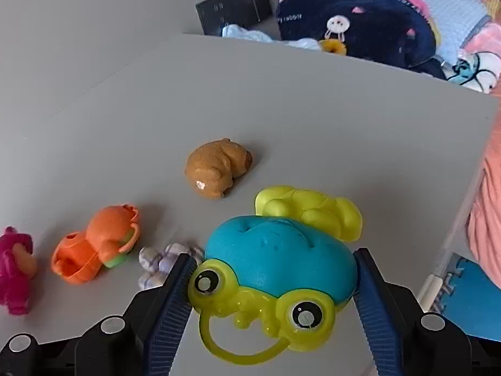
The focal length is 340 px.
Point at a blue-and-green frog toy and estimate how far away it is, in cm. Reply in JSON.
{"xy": [280, 267], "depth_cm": 10.2}
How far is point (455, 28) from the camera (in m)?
0.668
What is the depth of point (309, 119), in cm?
27.4
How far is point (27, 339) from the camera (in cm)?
6.3
